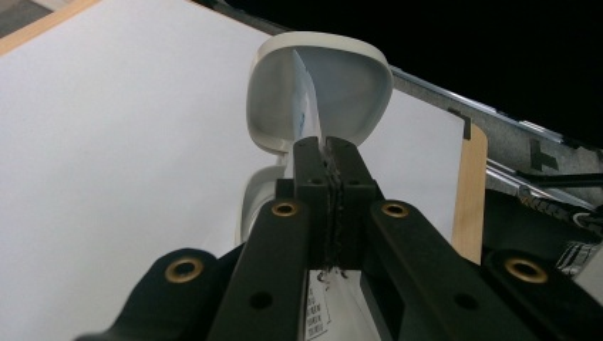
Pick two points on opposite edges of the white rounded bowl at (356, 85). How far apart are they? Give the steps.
Actual span: about 7.4 cm
Opposite edges: (248, 92), (391, 92)
Apparent span = 391 - 248 = 143 px
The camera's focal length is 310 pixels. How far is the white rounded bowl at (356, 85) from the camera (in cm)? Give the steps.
Depth = focal length * actual span / apparent span = 310 * 7.4 / 143 = 16.0 cm
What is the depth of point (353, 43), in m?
0.142
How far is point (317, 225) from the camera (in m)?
0.088
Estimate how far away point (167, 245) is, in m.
0.252
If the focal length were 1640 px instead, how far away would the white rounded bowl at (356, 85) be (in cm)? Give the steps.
Depth = focal length * actual span / apparent span = 1640 * 7.4 / 143 = 84.9 cm
